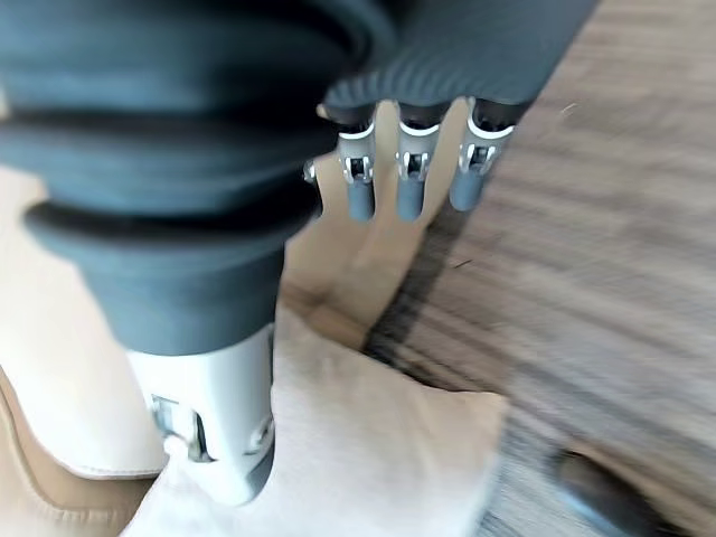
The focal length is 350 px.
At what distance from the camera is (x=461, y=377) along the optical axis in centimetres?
47.8

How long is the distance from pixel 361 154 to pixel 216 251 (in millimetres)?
106

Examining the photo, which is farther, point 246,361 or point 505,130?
point 505,130

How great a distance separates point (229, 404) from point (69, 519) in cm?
29.4

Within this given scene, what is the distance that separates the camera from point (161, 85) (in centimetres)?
4.1

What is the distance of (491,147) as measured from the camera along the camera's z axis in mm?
147

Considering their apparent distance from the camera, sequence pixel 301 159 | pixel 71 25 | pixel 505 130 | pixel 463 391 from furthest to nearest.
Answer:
pixel 463 391 → pixel 505 130 → pixel 301 159 → pixel 71 25

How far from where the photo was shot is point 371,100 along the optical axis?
77mm

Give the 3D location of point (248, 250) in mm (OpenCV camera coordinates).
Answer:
(-15, -6, 56)

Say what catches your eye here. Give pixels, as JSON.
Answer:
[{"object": "cushion", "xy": [358, 449]}]

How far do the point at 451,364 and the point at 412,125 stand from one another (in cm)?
41.4

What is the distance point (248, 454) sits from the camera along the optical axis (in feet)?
0.29

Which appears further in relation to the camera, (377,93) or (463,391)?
(463,391)

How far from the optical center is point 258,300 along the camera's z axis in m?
0.07

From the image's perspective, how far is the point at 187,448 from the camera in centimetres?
7.8

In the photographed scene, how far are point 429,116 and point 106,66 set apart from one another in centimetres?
10.5

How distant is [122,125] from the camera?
43 millimetres

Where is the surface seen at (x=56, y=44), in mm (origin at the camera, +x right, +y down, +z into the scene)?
(-29, -24, 35)
